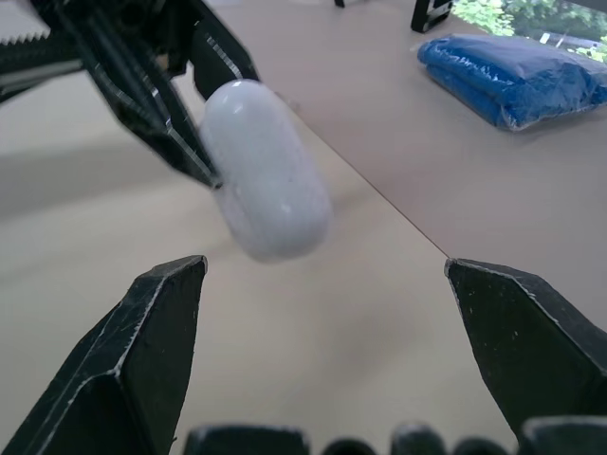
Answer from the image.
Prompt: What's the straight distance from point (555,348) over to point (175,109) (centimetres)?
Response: In the real scene, point (555,348) and point (175,109) are separated by 10.5 cm, point to point.

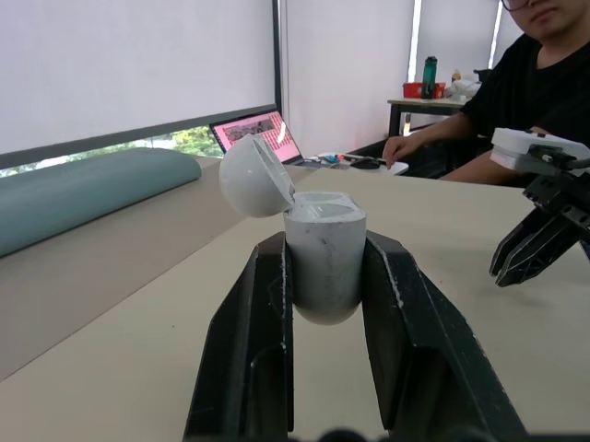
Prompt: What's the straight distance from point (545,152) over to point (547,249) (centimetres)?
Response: In the real scene, point (545,152) and point (547,249) are separated by 7.2 cm, point to point.

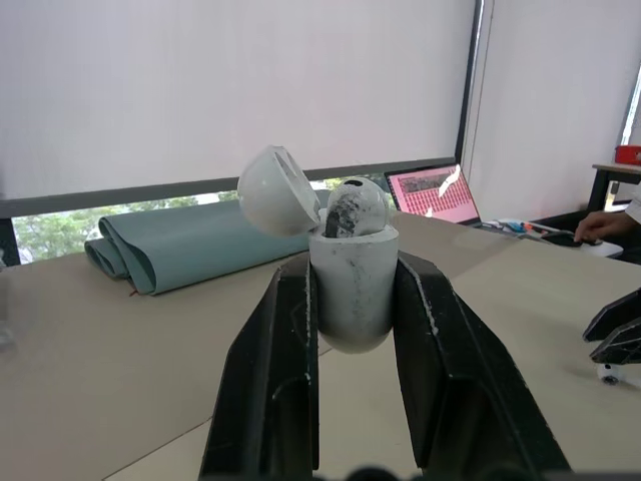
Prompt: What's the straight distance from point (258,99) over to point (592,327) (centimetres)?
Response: In the real scene, point (258,99) and point (592,327) are separated by 75.3 cm, point to point.

